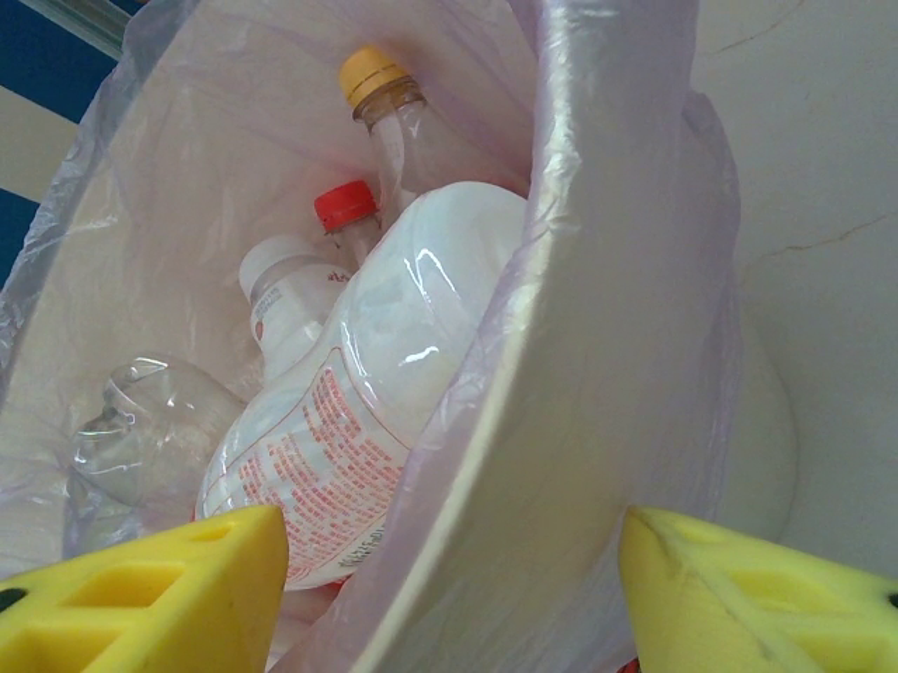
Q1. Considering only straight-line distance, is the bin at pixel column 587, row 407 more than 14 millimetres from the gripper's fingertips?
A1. Yes

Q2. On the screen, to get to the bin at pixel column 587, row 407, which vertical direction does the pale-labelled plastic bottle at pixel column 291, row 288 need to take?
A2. Down

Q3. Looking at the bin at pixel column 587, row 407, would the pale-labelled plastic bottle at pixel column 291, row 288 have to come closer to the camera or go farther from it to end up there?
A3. Closer

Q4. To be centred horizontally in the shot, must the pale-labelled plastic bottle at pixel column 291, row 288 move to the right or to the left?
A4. Right

